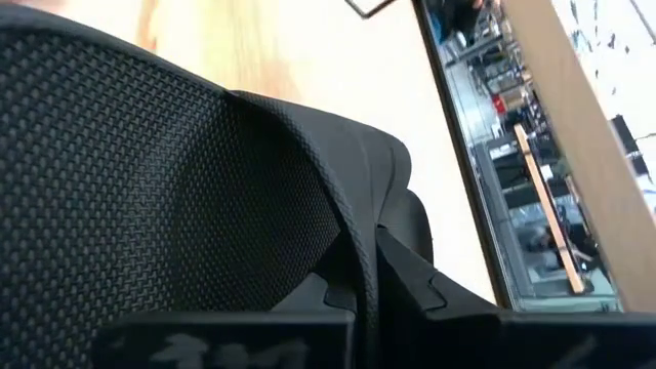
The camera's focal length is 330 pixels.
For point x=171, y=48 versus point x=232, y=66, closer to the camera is point x=171, y=48.
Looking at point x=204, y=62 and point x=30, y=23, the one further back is point x=204, y=62.
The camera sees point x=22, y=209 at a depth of 77 millimetres.
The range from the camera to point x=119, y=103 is 94 millimetres.
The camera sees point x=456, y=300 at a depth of 60 millimetres.
